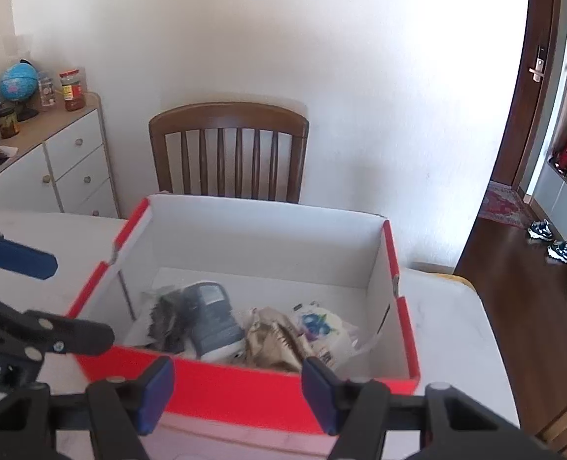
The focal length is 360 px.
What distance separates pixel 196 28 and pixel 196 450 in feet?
3.39

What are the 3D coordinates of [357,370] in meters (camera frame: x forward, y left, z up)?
(0.358, -0.080, -0.143)

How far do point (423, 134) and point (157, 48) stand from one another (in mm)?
830

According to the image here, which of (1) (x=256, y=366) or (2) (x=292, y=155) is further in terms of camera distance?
(2) (x=292, y=155)

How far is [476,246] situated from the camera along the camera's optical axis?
76.73 inches

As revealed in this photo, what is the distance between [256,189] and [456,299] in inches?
31.35

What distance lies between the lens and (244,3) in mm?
877

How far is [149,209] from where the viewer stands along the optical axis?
0.40m

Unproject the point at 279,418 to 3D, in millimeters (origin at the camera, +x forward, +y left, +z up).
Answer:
(280, 1, -157)

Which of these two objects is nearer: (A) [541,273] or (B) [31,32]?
(B) [31,32]

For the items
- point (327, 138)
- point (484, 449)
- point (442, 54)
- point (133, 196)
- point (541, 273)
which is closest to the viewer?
point (484, 449)

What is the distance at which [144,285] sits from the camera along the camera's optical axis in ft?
1.35

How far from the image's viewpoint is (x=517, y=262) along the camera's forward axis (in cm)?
187.4

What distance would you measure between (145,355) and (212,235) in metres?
0.21

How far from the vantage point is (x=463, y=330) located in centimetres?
41.7

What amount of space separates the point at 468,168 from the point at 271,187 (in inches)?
25.16

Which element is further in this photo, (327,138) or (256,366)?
(327,138)

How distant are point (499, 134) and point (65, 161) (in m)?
1.31

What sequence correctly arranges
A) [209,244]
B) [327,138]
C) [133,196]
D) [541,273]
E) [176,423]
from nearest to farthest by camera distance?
[176,423] → [209,244] → [327,138] → [133,196] → [541,273]

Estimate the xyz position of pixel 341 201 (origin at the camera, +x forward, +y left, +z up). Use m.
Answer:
(1.204, -0.191, 0.097)

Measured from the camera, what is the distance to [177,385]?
0.26m

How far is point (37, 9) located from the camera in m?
0.87

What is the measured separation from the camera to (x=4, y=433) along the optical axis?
0.05 m
